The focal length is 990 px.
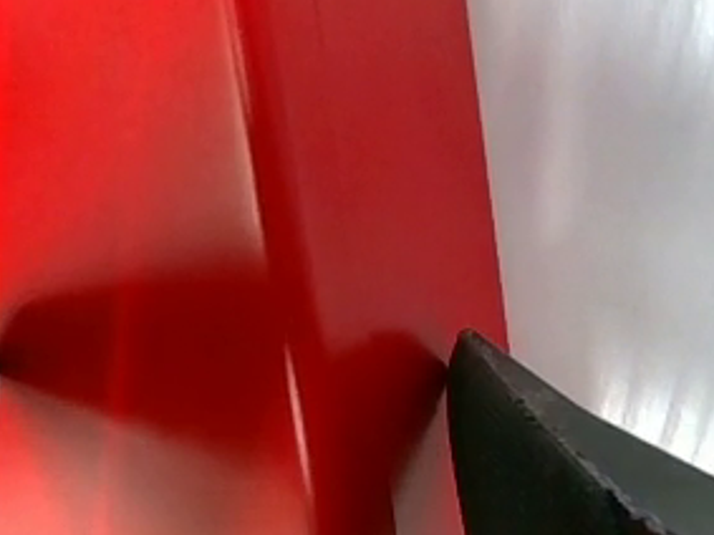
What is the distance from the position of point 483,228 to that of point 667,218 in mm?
28

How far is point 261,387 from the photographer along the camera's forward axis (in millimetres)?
121

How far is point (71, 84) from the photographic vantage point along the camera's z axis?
0.410 feet

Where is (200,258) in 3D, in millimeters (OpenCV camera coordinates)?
(-20, -1, 121)

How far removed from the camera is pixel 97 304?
132mm

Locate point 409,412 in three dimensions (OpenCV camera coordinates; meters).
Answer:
(0.007, 0.020, 0.138)

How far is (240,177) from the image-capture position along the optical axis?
0.380 feet

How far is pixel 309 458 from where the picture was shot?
121 mm

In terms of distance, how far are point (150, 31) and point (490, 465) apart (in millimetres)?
69

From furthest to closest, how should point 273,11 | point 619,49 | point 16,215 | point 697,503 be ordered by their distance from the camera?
point 619,49 → point 16,215 → point 273,11 → point 697,503

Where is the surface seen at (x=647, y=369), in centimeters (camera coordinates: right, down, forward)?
(4.6, 1.6, 16.7)

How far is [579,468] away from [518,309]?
3.04 inches

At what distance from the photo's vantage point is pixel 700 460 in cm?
16.7

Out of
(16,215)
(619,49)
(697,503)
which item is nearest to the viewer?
(697,503)

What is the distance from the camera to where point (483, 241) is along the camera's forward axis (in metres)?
0.165

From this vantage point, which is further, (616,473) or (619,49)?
(619,49)

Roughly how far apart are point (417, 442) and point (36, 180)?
64 mm

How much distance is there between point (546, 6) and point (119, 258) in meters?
0.080

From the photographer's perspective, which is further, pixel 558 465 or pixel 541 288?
pixel 541 288

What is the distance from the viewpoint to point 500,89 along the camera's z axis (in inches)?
6.56

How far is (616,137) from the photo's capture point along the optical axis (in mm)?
160

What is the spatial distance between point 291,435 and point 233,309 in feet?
0.055

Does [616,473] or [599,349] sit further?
[599,349]
